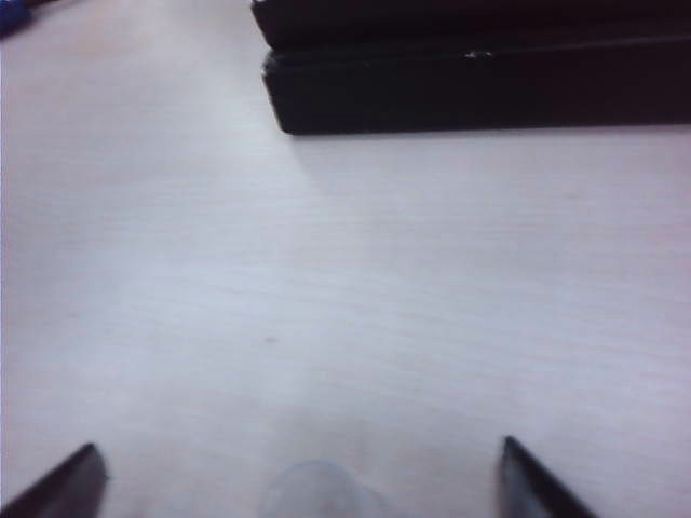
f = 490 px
By what amount is the point at x=342, y=294 deeper than the point at x=380, y=427? approx. 2.5 cm
How far from the point at x=342, y=294 is the lid at pixel x=315, y=491? approx. 5.2 cm
What is the depth value of the lid at pixel x=315, y=491? approx. 11.2 cm
What's the depth to the point at x=473, y=33? approx. 15.0 cm
